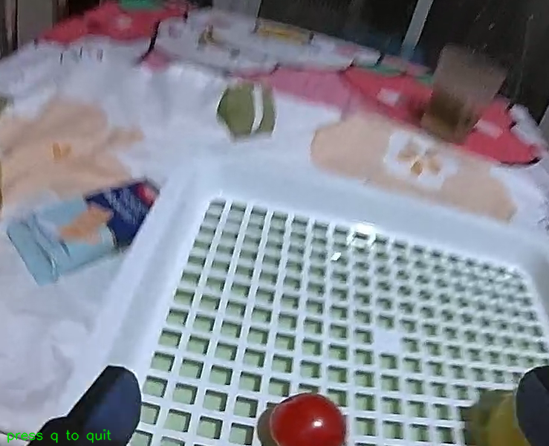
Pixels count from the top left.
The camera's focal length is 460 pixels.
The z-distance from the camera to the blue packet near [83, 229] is 27.8 cm.
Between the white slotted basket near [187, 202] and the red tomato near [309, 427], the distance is 18.0 cm.
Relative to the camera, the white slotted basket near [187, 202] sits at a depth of 31.3 cm.
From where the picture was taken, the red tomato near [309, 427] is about 18.6 cm away.
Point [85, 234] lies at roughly 27.5 cm from the camera.
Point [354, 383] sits 23.9 cm from the camera.
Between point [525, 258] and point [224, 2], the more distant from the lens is point [224, 2].
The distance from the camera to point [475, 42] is 178.7 cm.
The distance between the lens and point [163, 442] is 19.5 cm.
